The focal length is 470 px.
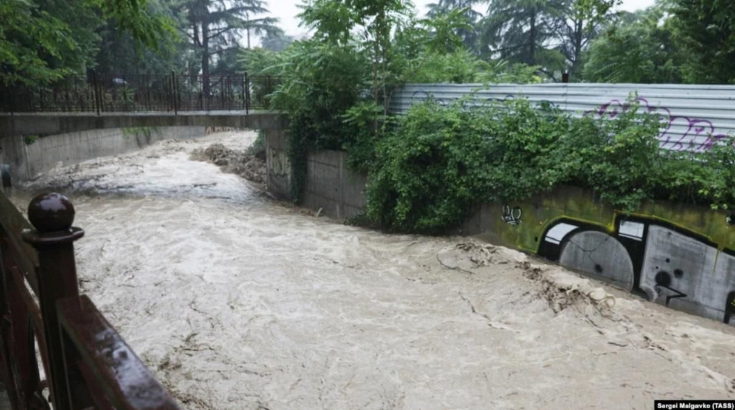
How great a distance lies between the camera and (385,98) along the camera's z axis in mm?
13531

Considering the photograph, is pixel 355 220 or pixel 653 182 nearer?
pixel 653 182

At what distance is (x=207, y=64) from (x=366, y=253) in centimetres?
3434

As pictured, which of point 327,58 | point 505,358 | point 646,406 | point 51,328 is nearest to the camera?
point 51,328

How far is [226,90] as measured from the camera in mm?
17188

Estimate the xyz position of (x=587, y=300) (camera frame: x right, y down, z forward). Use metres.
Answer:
(3.33, 1.44, 7.19)

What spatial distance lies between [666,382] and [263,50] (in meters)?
22.2

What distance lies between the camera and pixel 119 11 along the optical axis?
16.1 feet

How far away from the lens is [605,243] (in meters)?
8.27

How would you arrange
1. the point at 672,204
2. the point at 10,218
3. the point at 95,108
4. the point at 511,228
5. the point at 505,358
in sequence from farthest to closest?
the point at 95,108 → the point at 511,228 → the point at 672,204 → the point at 505,358 → the point at 10,218

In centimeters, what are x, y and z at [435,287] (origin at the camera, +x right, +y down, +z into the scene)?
(123, 149, 863)

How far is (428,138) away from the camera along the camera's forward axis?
425 inches

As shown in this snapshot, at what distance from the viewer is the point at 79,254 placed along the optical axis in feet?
33.0

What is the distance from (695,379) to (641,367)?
1.76 feet

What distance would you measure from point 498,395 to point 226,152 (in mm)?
23933

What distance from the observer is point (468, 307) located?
25.3ft

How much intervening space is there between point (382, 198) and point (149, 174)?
14.1m

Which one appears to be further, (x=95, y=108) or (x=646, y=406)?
(x=95, y=108)

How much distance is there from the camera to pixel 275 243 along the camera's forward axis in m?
11.2

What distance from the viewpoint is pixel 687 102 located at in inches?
309

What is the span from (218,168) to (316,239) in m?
14.5

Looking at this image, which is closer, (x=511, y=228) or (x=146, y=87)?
(x=511, y=228)

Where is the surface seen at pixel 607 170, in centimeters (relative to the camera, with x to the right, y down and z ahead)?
(400, -58, 792)
